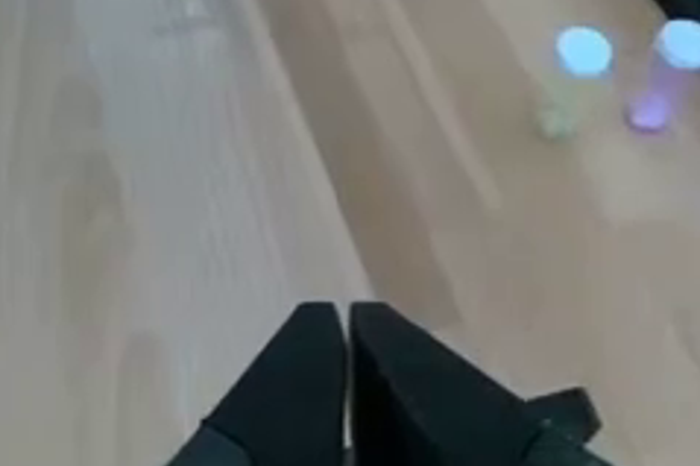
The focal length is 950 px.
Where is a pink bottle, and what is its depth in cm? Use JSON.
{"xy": [683, 45], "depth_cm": 46.6}
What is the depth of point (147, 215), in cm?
42.6
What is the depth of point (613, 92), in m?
0.53
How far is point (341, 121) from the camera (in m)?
0.51
